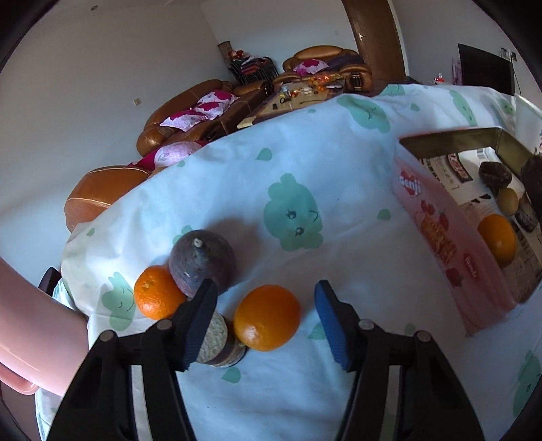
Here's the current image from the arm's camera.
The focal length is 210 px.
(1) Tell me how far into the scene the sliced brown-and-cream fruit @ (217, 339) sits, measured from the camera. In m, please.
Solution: about 0.101 m
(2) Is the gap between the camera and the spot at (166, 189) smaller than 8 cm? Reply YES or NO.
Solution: NO
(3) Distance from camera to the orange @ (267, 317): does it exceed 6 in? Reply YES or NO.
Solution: NO
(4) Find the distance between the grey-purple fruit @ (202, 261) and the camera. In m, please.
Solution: about 0.126 m
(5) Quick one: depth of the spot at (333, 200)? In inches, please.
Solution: about 6.5 in
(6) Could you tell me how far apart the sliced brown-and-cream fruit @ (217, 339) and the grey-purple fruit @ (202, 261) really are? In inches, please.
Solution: about 1.9 in
